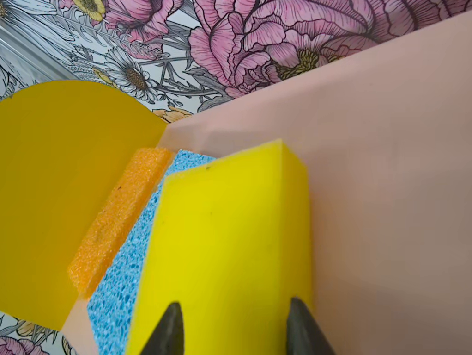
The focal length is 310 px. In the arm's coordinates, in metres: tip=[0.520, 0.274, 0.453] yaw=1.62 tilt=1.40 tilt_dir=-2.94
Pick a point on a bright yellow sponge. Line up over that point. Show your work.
Bright yellow sponge: at (229, 251)
Spot straight below the gripper: (251, 328)
Offset right in the image ≈ -0.007 m
Offset up in the image ≈ 0.026 m
Image right, in the arm's axes = (cos(yaw), sin(yaw)) = (cos(1.62), sin(1.62)) = (-0.049, 0.999)
Image up, in the arm's axes = (-sin(yaw), cos(yaw)) = (-0.999, -0.049)
Move = offset right · image right + offset up · image up = -0.007 · (-0.049, 0.999) + 0.026 · (-0.999, -0.049) = (-0.026, -0.008) m
Target = tip + move = (0.520, 0.274) + (-0.026, -0.008) = (0.494, 0.266) m
Length of the move = √((-0.026)² + (-0.008)²) = 0.027 m
Lined up before the move (within 0.02 m)? 0.027 ≥ 0.02, so no
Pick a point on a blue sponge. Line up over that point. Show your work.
Blue sponge: at (111, 303)
Spot straight below the gripper: (251, 328)
Offset right in the image ≈ -0.117 m
Offset up in the image ≈ 0.046 m
Image right, in the arm's axes = (cos(yaw), sin(yaw)) = (cos(1.62), sin(1.62)) = (-0.049, 0.999)
Image up, in the arm's axes = (-sin(yaw), cos(yaw)) = (-0.999, -0.049)
Move = offset right · image right + offset up · image up = -0.117 · (-0.049, 0.999) + 0.046 · (-0.999, -0.049) = (-0.040, -0.119) m
Target = tip + move = (0.520, 0.274) + (-0.040, -0.119) = (0.480, 0.155) m
Length of the move = √((-0.040)² + (-0.119)²) = 0.126 m
Lined up before the move (within 0.02 m)? 0.126 ≥ 0.02, so no
